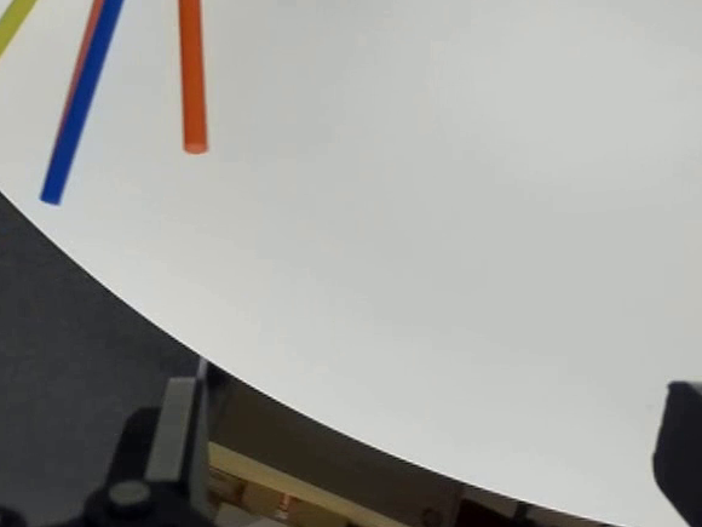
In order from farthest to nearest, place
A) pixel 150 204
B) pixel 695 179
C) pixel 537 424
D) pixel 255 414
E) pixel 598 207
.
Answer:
pixel 255 414
pixel 537 424
pixel 150 204
pixel 598 207
pixel 695 179

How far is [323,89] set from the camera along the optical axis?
0.530 metres

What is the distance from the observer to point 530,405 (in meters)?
0.731

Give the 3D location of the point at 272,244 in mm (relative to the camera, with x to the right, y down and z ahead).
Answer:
(-64, -15, 667)

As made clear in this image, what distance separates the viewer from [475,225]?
58.3cm

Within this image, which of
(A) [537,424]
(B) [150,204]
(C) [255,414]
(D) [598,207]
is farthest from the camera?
(C) [255,414]

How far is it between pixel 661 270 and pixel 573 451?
0.261 m

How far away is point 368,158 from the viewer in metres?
0.565

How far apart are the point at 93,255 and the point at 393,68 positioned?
1.270 ft

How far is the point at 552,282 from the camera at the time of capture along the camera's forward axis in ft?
1.978

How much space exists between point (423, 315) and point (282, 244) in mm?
128

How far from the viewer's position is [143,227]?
0.704 metres

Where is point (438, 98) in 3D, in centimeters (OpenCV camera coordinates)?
(5.1, -9.8, 51.0)

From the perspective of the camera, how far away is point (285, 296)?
0.718 m

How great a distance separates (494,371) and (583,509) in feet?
0.772

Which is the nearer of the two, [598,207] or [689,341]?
[598,207]

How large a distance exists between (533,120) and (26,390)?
3.043 meters

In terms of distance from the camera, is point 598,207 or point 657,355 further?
point 657,355

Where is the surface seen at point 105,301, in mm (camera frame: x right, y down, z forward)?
(-741, 113, 2439)

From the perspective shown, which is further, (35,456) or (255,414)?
(35,456)

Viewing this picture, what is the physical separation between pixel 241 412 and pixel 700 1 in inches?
67.73

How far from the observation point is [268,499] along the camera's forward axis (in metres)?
2.030

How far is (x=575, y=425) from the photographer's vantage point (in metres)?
0.733
